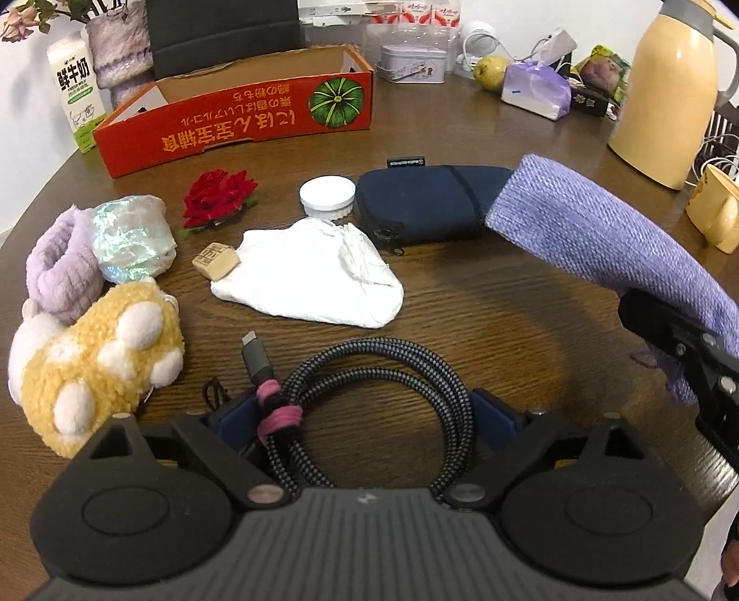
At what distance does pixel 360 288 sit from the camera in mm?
191

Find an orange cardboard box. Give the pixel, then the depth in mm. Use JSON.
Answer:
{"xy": [240, 120], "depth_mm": 312}

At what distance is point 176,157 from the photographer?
323 mm

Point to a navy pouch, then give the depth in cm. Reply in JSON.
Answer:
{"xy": [425, 203], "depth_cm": 21.4}

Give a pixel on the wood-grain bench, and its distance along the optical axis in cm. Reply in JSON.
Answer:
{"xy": [485, 301], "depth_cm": 20.0}

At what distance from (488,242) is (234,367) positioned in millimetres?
184

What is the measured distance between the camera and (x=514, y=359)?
0.17 meters

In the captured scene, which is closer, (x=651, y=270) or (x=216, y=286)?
(x=651, y=270)

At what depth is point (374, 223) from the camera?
210 millimetres

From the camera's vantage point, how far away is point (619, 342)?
0.592 feet

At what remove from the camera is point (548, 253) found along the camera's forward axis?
5.11 inches

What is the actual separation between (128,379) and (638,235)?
227 millimetres

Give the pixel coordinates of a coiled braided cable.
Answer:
(369, 383)

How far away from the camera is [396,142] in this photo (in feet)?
1.10

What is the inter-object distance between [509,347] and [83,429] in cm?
21.5

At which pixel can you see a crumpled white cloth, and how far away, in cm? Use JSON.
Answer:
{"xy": [309, 277], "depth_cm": 19.4}

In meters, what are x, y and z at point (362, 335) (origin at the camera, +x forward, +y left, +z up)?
(0.183, 0.003, -0.015)

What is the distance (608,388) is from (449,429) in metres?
0.11

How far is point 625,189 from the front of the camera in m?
0.31

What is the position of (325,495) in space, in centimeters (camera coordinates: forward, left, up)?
(5.9, 0.8, -3.6)

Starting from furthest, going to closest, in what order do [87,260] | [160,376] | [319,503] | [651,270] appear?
[87,260]
[160,376]
[651,270]
[319,503]

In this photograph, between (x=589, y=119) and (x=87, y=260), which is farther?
(x=589, y=119)
